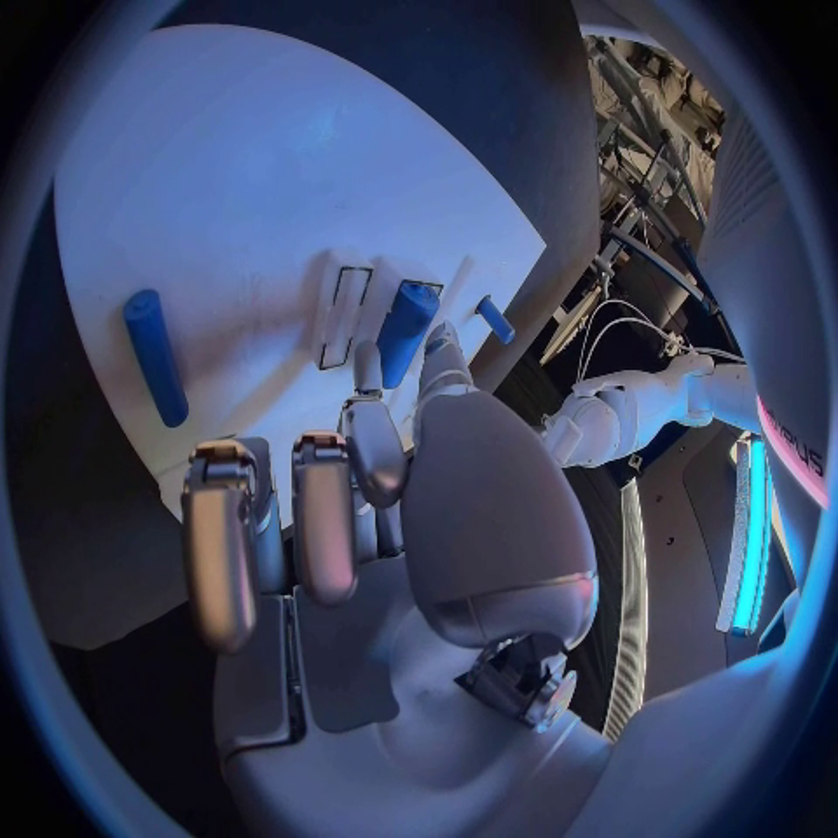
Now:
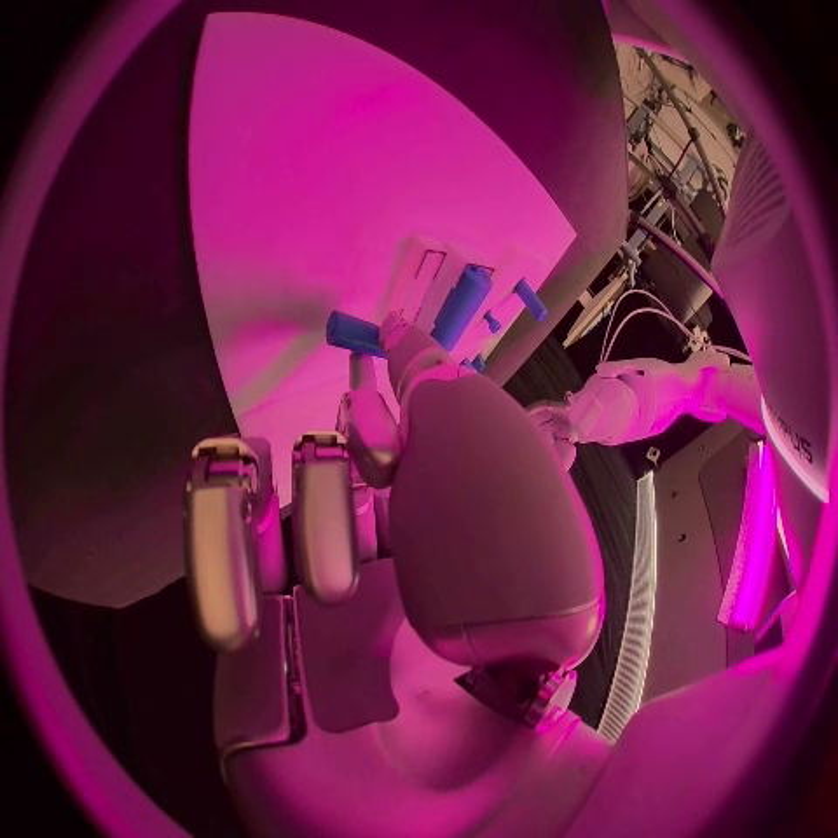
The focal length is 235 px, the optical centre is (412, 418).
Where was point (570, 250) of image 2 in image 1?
[540, 262]
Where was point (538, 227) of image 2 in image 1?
[500, 236]
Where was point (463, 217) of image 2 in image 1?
[397, 224]
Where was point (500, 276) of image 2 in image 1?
[455, 294]
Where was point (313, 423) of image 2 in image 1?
hidden
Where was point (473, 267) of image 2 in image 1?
[414, 285]
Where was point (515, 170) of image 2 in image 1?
[463, 163]
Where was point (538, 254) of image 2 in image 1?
[503, 267]
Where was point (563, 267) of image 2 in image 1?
[533, 283]
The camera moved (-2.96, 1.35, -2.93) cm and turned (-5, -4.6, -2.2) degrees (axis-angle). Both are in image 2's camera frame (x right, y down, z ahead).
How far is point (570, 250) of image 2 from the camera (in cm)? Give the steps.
Same point in image 1: (540, 262)
Lens distortion: too large to triangulate
Depth by eye: about 27.3 cm
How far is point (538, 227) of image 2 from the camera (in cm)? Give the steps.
Same point in image 1: (500, 236)
Lens distortion: too large to triangulate
Depth by eye: about 18.4 cm
